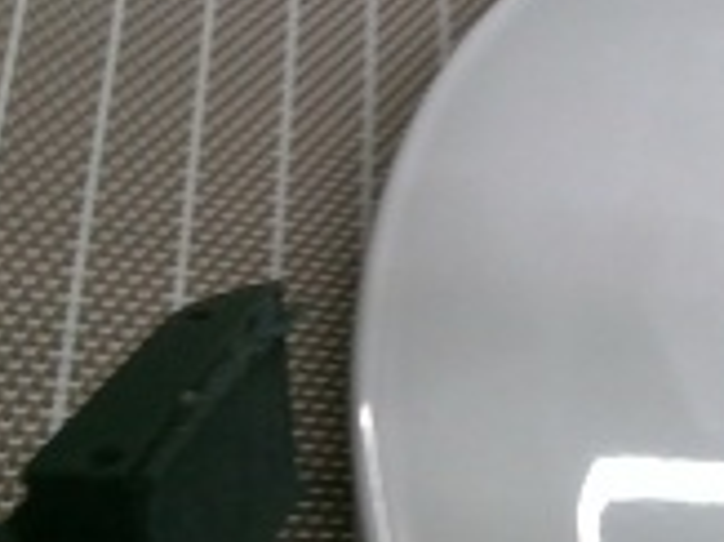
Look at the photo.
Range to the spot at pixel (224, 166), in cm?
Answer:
14.6 centimetres
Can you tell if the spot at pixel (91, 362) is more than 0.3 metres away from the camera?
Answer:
nope
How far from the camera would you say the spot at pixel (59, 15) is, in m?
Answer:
0.148 metres
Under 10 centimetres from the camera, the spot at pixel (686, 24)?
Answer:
nope
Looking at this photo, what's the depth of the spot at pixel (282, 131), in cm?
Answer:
15.0 centimetres
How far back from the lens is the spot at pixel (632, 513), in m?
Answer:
0.139 metres
